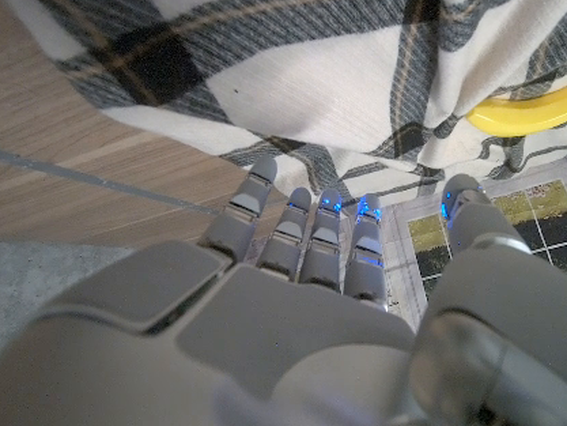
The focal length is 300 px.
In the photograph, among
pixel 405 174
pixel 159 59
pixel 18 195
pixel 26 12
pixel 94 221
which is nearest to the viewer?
pixel 26 12

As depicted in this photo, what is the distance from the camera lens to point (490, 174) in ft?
1.66

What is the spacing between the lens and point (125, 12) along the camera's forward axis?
0.506 ft

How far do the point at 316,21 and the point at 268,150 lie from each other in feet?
0.53

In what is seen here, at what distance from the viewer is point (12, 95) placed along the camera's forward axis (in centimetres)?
19.4

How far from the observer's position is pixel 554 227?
0.53 metres

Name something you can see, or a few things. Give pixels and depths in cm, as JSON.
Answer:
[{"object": "banana", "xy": [562, 97], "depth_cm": 26.9}]

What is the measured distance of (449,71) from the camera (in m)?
0.20

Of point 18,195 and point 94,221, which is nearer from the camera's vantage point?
point 18,195

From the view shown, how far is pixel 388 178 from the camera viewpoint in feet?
1.57

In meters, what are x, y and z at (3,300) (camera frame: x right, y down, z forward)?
(-0.283, 0.084, 0.390)

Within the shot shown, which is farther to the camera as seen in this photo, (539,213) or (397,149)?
(539,213)

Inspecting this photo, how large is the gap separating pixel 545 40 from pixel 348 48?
0.535 ft

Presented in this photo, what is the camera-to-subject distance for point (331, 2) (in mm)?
163

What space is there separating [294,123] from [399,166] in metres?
0.20

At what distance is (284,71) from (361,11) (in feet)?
0.19

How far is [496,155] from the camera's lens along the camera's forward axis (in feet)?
1.44

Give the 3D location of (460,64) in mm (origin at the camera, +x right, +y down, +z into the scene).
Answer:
(123, -96, 190)
